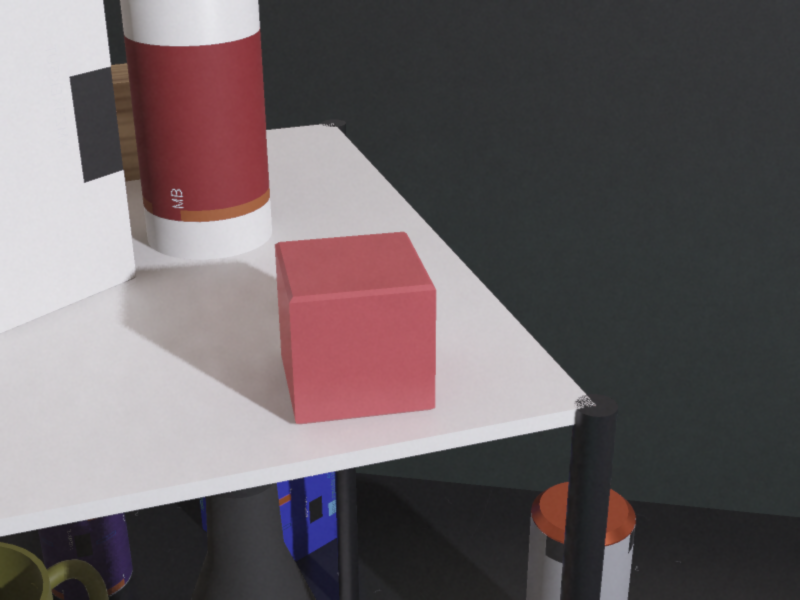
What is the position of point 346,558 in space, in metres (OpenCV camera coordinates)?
(-0.032, 0.157, 0.684)

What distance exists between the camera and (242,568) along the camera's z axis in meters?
0.46

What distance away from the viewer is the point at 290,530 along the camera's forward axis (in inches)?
28.79

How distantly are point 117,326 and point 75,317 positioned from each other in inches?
0.67

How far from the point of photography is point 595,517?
337 millimetres

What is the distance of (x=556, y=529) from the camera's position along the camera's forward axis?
0.56 metres

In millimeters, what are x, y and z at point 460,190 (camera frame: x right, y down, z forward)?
(57, -103, 1067)

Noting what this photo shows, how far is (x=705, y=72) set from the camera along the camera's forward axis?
97.8cm

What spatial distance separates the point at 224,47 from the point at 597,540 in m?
0.21

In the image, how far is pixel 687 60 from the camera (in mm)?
977

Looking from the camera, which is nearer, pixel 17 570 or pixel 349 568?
pixel 17 570

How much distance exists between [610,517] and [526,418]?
0.885 ft

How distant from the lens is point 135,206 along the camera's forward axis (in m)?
0.47

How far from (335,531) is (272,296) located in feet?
1.33

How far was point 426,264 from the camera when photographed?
1.362 ft

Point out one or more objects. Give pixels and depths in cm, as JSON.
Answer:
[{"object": "block", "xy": [356, 327], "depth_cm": 30.7}]

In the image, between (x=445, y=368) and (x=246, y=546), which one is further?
(x=246, y=546)

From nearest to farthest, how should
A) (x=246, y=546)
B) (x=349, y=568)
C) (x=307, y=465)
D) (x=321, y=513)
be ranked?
(x=307, y=465)
(x=246, y=546)
(x=349, y=568)
(x=321, y=513)
